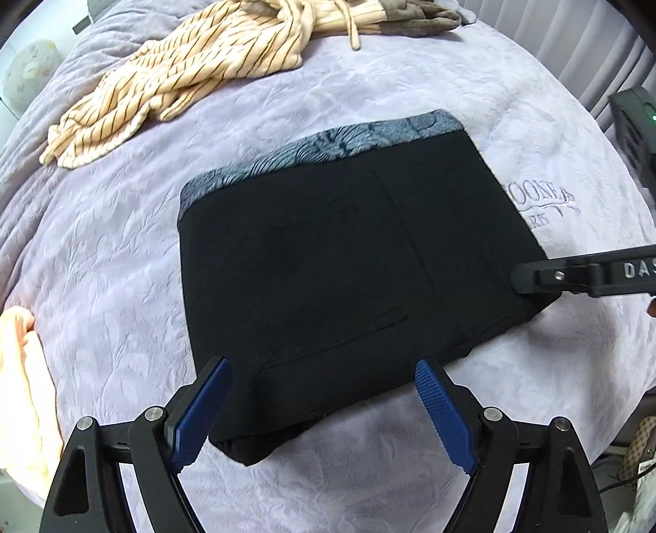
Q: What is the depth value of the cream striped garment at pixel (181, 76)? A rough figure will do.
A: Roughly 29 centimeters.
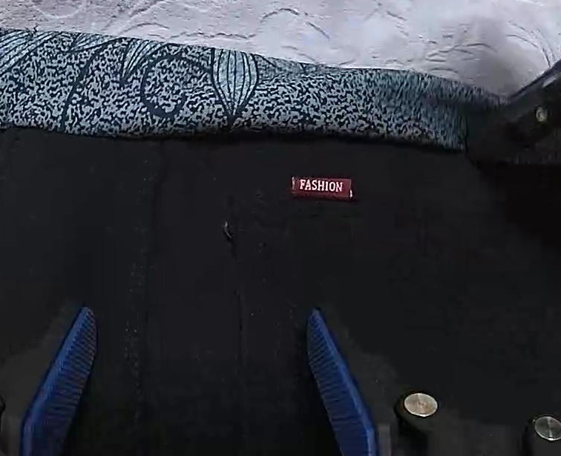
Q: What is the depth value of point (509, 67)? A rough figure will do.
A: Roughly 23 centimeters.
